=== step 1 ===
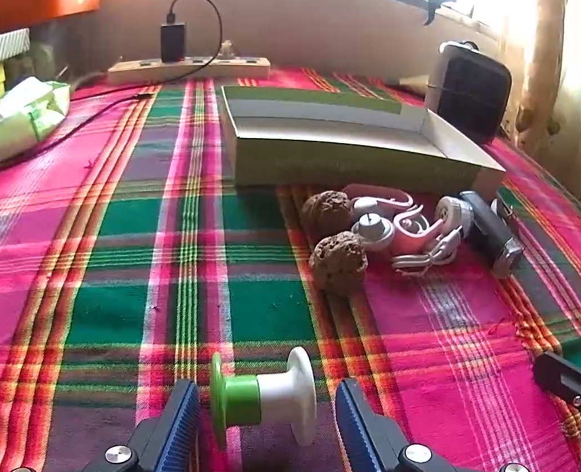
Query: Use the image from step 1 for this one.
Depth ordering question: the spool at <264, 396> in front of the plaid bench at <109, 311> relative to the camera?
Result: yes
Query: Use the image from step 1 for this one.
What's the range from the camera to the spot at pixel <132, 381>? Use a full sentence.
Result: The distance from the camera to the spot at pixel <132, 381> is 4.5 inches.
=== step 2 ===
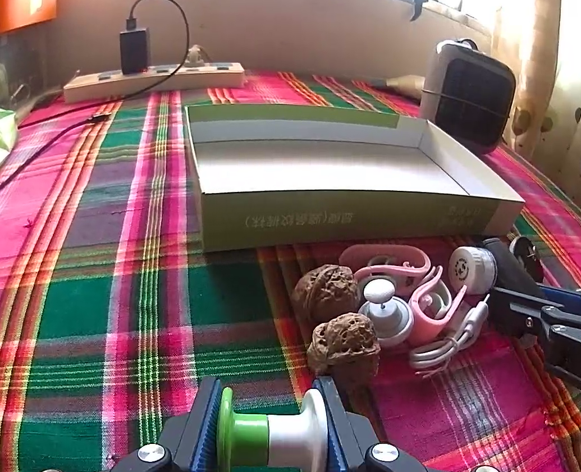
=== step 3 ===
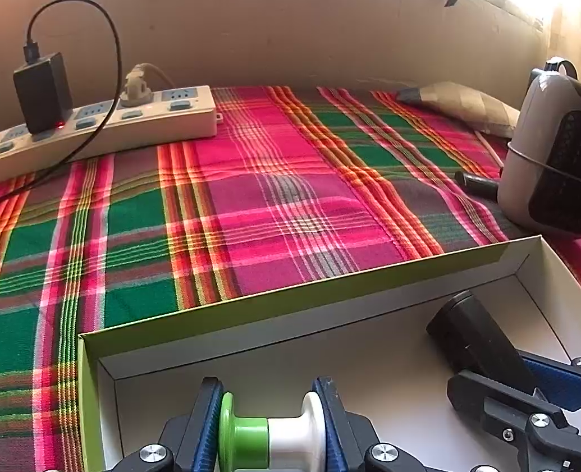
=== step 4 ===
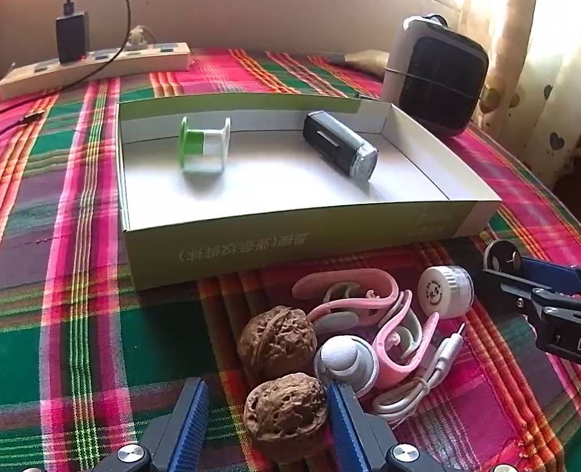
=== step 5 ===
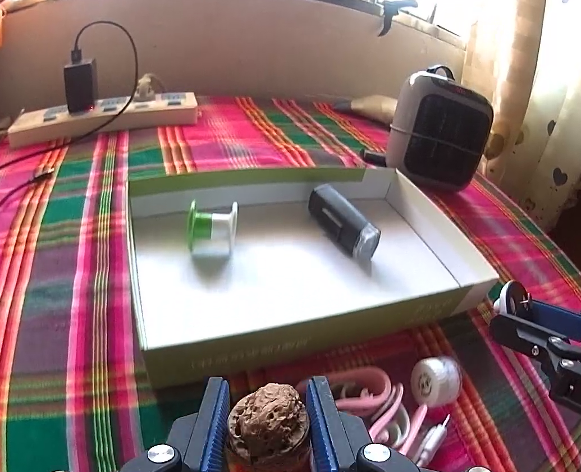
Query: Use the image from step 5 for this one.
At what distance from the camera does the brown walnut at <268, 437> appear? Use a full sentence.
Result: The range from the camera to the brown walnut at <268, 437> is 3.4 inches.
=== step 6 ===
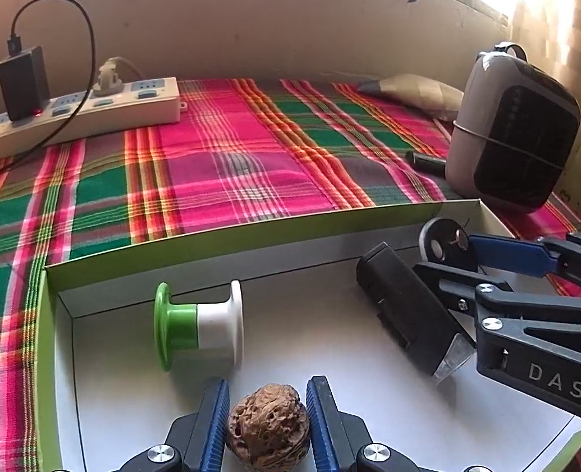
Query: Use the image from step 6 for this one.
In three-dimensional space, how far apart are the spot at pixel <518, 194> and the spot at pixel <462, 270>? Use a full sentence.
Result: Measured in 3D, the distance from the spot at pixel <518, 194> to the spot at pixel <462, 270> is 6.9 inches.
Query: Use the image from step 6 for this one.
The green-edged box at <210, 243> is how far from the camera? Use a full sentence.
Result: The z-distance from the camera to the green-edged box at <210, 243> is 5.5 inches.
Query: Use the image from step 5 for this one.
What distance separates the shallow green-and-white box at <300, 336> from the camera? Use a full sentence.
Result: The range from the camera to the shallow green-and-white box at <300, 336> is 6.3 inches.
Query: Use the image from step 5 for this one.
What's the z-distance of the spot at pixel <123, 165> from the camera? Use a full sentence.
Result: Looking through the camera, the spot at pixel <123, 165> is about 12.2 inches away.
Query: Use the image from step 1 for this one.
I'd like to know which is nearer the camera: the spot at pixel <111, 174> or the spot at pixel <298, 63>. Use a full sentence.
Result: In the comparison between the spot at pixel <111, 174> and the spot at pixel <298, 63>, the closer to the camera is the spot at pixel <111, 174>.
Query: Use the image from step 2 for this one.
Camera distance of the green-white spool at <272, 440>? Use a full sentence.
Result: Relative to the camera, the green-white spool at <272, 440> sits at a depth of 3.4 inches.
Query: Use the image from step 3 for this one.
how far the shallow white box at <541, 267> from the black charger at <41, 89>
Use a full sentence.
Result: distance from the shallow white box at <541, 267> to the black charger at <41, 89> is roughly 15.2 inches
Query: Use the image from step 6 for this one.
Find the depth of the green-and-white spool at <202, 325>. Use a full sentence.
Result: Looking through the camera, the green-and-white spool at <202, 325> is about 4.4 inches away.
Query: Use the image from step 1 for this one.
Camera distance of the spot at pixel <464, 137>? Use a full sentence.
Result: The spot at pixel <464, 137> has a depth from the camera of 12.6 inches.
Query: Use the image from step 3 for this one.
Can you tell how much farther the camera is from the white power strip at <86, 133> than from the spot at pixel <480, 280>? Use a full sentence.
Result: Subtracting the depth of the spot at pixel <480, 280> from that of the white power strip at <86, 133> gives 2.5 inches.
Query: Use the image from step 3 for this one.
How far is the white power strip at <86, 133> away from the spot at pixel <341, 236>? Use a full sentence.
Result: The Euclidean distance from the white power strip at <86, 133> to the spot at pixel <341, 236> measures 8.4 inches.
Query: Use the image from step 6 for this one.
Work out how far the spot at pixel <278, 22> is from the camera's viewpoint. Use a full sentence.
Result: The z-distance from the camera to the spot at pixel <278, 22> is 16.1 inches.
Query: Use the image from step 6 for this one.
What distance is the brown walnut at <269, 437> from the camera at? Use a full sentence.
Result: The camera sees the brown walnut at <269, 437> at a depth of 3.4 inches.
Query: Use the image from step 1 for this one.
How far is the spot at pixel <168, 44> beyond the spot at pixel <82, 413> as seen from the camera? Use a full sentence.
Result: Behind the spot at pixel <82, 413>, at a greater camera distance, sits the spot at pixel <168, 44>, by 14.2 inches.
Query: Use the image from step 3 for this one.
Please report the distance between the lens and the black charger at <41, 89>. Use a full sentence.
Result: The estimated depth of the black charger at <41, 89> from the camera is 8.5 inches.
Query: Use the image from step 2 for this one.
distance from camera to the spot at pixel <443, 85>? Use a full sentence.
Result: The range from the camera to the spot at pixel <443, 85> is 13.8 inches.
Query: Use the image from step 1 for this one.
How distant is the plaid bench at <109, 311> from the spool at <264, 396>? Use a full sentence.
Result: Going straight from the spool at <264, 396> to the plaid bench at <109, 311> covers 3.5 inches.
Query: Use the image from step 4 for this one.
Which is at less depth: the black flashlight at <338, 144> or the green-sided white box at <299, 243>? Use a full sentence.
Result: Of the black flashlight at <338, 144> and the green-sided white box at <299, 243>, the one in front from the camera's view is the green-sided white box.
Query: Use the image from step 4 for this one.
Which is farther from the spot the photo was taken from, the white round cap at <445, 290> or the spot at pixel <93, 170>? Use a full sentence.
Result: Of the white round cap at <445, 290> and the spot at pixel <93, 170>, the camera is farther from the spot at pixel <93, 170>.
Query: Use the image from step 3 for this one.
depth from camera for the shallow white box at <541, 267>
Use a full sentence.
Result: The range from the camera to the shallow white box at <541, 267> is 6.7 inches.
